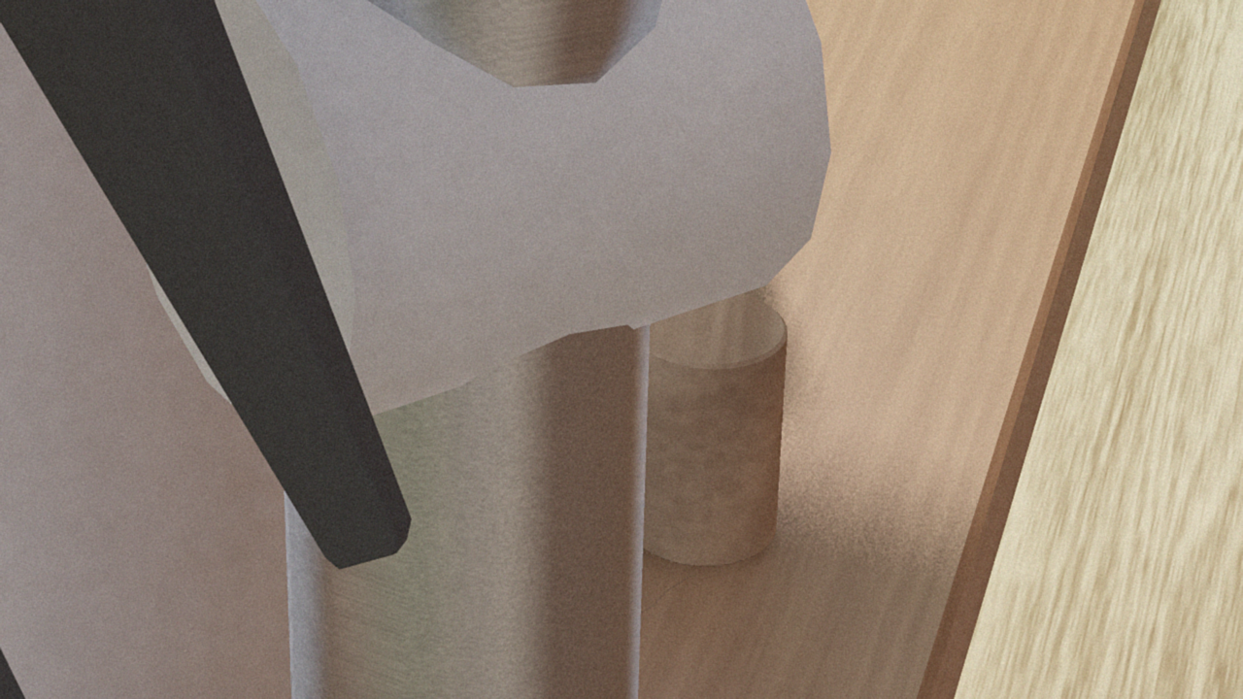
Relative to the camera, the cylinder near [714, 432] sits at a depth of 59.4 centimetres.
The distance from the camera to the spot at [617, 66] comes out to 36.3 centimetres.
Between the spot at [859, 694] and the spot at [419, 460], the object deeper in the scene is the spot at [859, 694].
